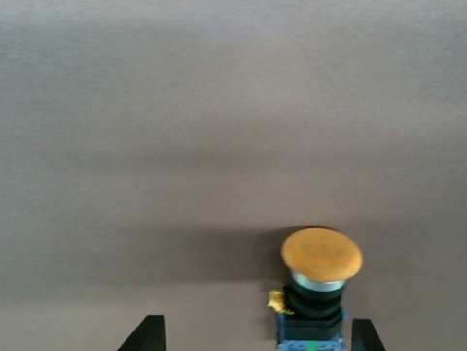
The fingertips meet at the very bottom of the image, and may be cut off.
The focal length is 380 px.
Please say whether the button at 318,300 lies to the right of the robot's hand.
yes
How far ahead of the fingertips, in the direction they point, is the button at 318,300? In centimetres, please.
about 2.1 cm
